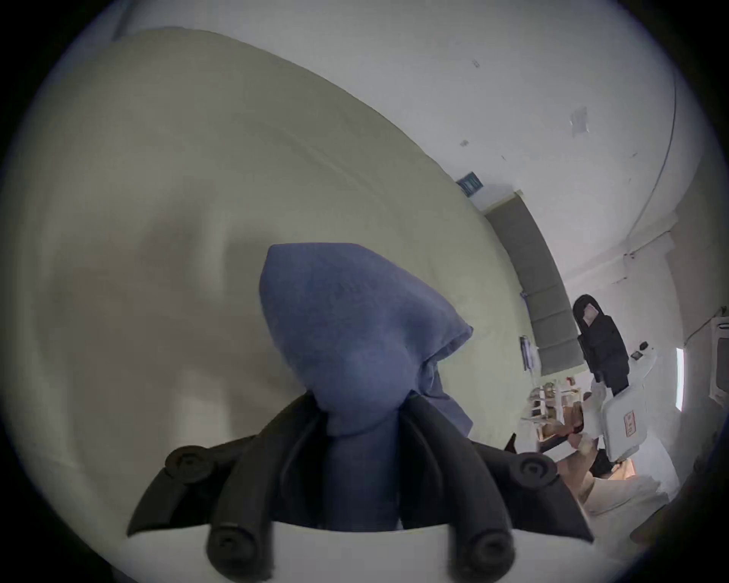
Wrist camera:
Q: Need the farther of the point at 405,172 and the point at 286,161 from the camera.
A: The point at 405,172, it's more distant.
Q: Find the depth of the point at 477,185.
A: It's roughly 114.8cm from the lens.
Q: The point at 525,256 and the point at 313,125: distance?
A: Around 133.0cm.
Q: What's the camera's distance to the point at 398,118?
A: About 70.7cm.
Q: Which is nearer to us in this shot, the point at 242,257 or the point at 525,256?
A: It's the point at 242,257.
